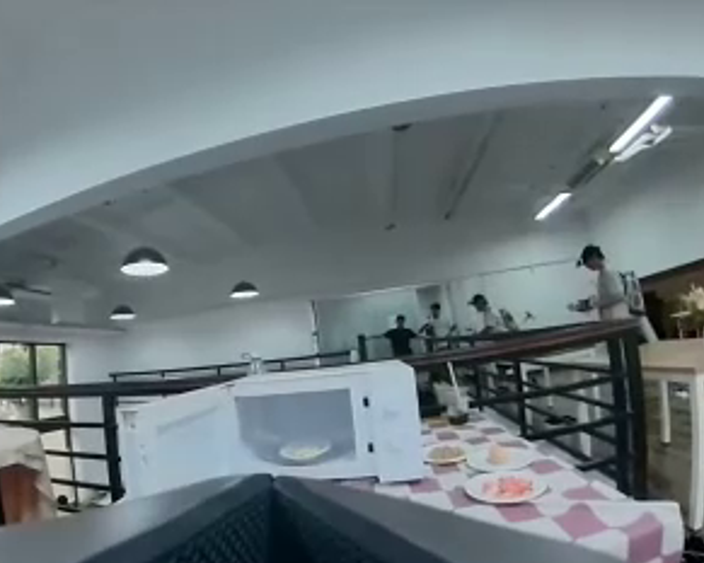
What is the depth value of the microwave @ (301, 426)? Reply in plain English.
About 2.7ft.
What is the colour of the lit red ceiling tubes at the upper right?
The lit tubes are white, not red.
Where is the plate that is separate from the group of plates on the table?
The separate plate is inside the open white microwave.
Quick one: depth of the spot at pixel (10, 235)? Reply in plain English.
Around 6.5ft.
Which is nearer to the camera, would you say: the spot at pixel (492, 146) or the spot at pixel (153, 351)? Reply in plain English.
The nearer one is the spot at pixel (492, 146).
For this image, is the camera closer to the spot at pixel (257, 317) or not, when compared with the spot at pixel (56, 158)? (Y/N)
N
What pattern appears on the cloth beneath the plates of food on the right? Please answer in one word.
Checked
